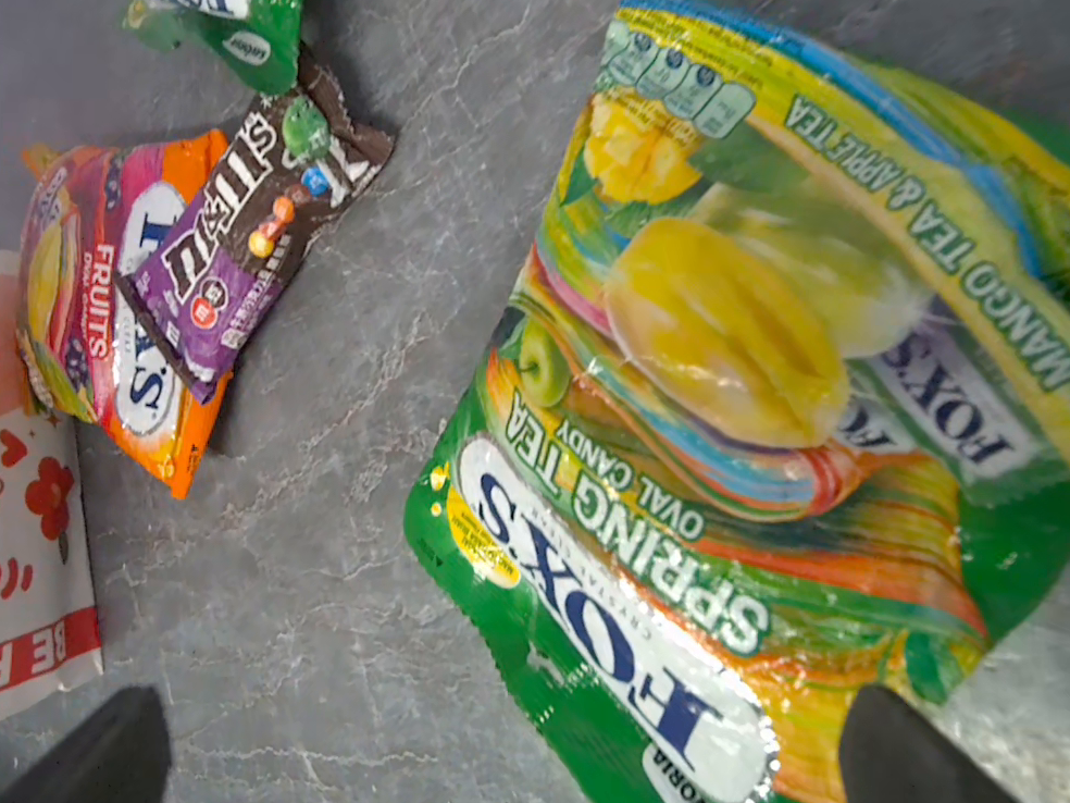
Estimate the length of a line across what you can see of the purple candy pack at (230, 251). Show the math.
True size ≈ 11.6 cm
Endpoints: (159, 349), (342, 99)
Apparent size = sqrt((342 - 159)^2 + (349 - 99)^2) = 310 px
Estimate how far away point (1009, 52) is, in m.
0.140
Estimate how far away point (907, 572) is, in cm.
12.9
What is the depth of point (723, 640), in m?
0.141
